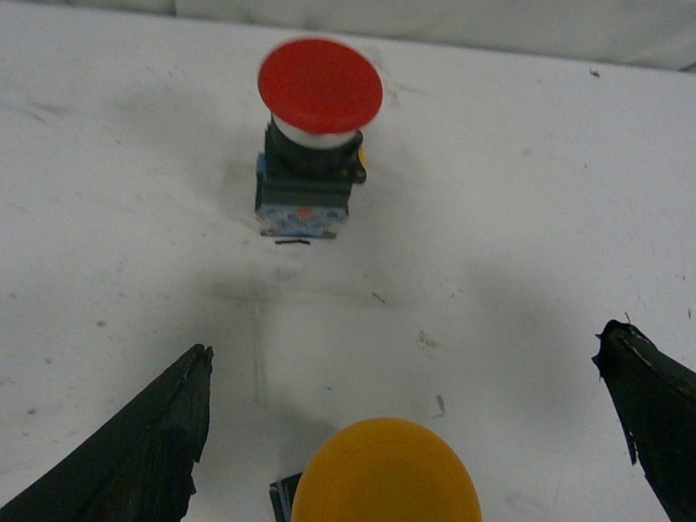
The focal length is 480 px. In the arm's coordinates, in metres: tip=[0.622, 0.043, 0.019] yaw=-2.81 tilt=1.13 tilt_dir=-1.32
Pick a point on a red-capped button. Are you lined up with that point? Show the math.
Red-capped button: at (320, 87)
Where the gripper would land if lowered straight down: (328, 433)
Gap right in the image ≈ -0.017 m
Gap up in the image ≈ 0.080 m
Image right, in the arm's axes = (cos(yaw), sin(yaw)) = (cos(-2.81), sin(-2.81)) = (-0.946, -0.326)
Image up, in the arm's axes = (-sin(yaw), cos(yaw)) = (0.326, -0.946)
Move = gap right × image right + gap up × image up = -0.017 × (-0.946, -0.326) + 0.080 × (0.326, -0.946) = (0.042, -0.070) m
Target = tip + move = (0.622, 0.043) + (0.042, -0.070) = (0.664, -0.027) m
Length of the move = √(0.042² + (-0.070)²) = 0.082 m
Lined up (within 0.02 m)? 0.082 ≥ 0.02, so no
